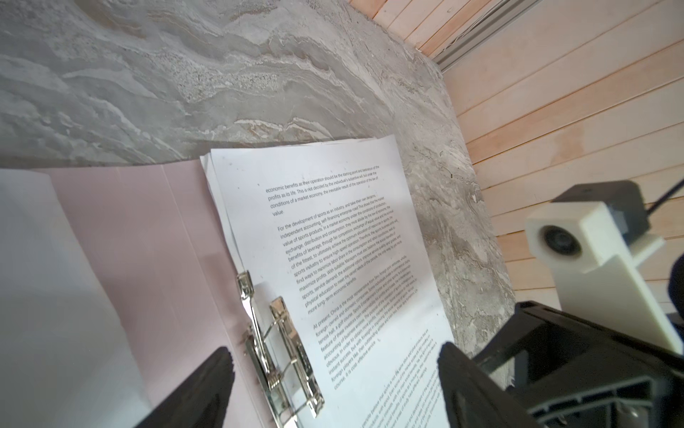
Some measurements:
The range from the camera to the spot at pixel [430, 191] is 15.1 in.
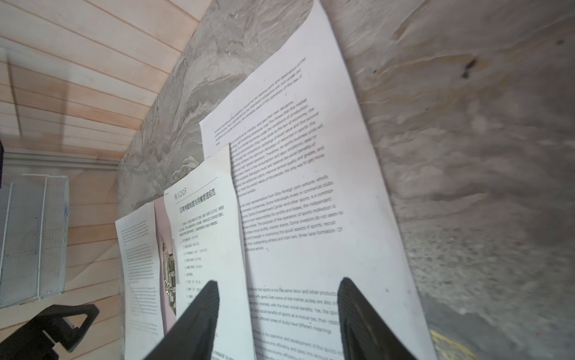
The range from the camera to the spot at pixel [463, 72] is 4.2 in.
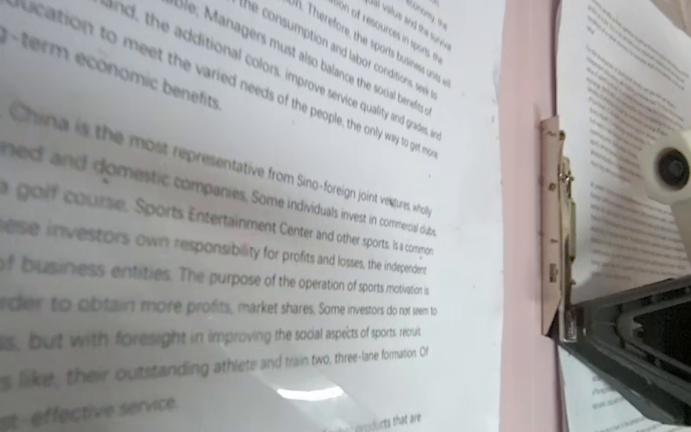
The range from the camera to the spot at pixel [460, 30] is 7.6 in.
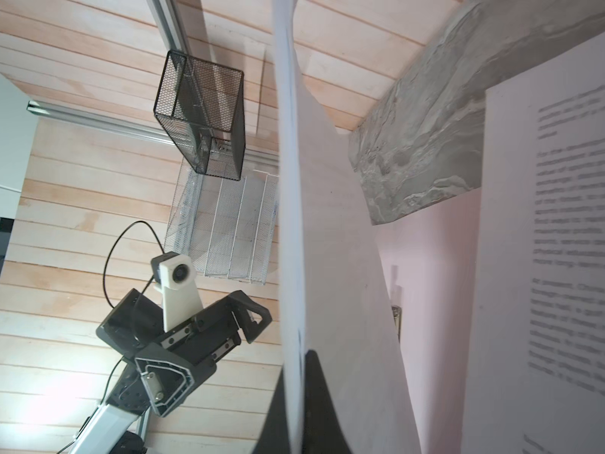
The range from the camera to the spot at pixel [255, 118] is 27.0 in.
